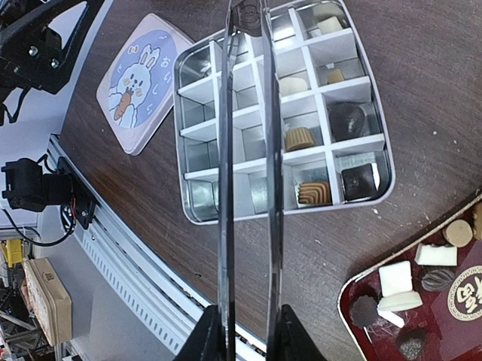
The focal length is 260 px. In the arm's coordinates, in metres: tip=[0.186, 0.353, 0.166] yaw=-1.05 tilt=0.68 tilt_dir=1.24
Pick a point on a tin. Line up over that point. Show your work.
Tin: pixel (197, 203)
Where the gripper would land: (325, 247)
Gap right in the image ≈ -0.110 m
Gap up in the image ≈ 0.043 m
Image right, in the arm's axes = (cos(yaw), sin(yaw)) = (cos(-1.05), sin(-1.05)) = (0.498, -0.867)
Image up, in the arm's axes = (-sin(yaw), cos(yaw)) = (0.867, 0.498)
Move = gap right * image right + gap up * image up = -0.110 * (0.498, -0.867) + 0.043 * (0.867, 0.498) = (-0.017, 0.117) m
Goal = tip + move = (0.186, 0.353) + (-0.017, 0.117) = (0.169, 0.470) m
Distance to move = sqrt((-0.017)^2 + 0.117^2) = 0.118 m
Already lined up (within 0.02 m)? 0.118 >= 0.02, so no
